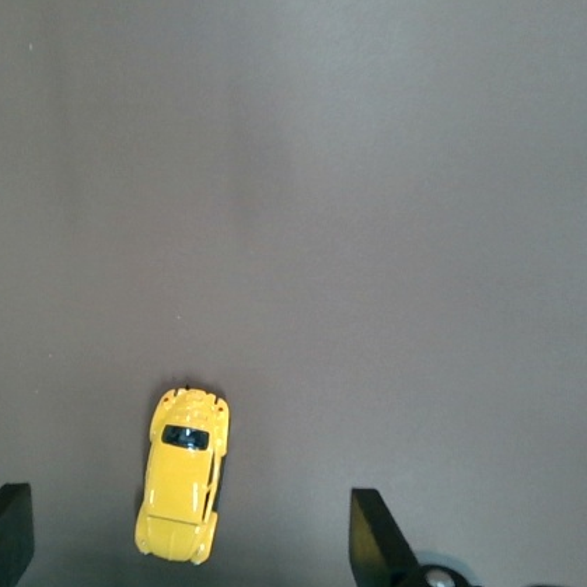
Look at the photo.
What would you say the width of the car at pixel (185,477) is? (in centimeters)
approximately 4.3 centimeters
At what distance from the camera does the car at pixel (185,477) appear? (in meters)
approximately 0.304 meters
